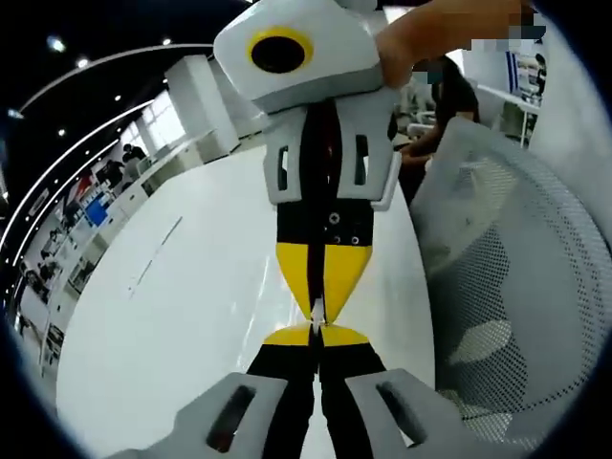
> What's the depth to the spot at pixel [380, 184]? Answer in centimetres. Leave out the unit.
9.4
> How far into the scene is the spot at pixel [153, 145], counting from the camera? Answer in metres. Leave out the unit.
4.070
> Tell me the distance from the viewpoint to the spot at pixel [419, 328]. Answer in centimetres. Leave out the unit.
17.8
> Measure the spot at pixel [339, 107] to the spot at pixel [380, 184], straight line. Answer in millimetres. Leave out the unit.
51
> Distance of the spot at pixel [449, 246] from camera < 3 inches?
no
